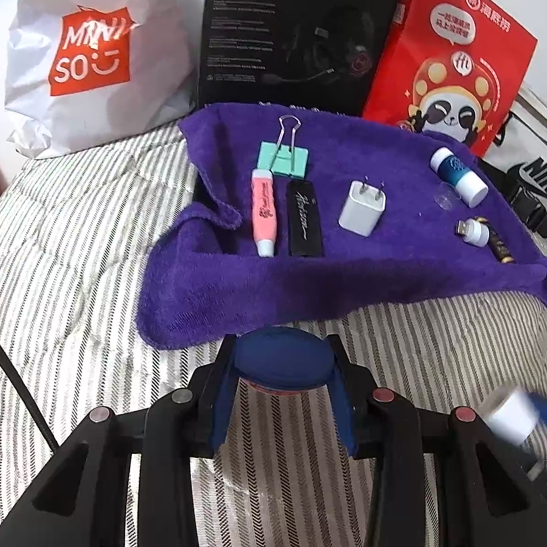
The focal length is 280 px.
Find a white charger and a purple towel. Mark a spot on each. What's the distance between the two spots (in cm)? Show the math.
White charger: pixel (363, 208), depth ≈ 19.0 cm
Purple towel: pixel (208, 286), depth ≈ 13.5 cm
Gap across the image ≈ 10.7 cm
Depth gap = 19.0 - 13.5 = 5.5 cm
Distance = √(gap across the image² + depth gap²) = √(10.7² + 5.5²) = 12.0 cm
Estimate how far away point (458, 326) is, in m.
0.18
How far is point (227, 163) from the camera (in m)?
0.22
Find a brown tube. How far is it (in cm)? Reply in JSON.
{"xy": [497, 245], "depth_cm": 22.7}
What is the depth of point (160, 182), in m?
0.22
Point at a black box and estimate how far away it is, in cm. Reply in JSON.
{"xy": [325, 51], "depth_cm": 24.2}
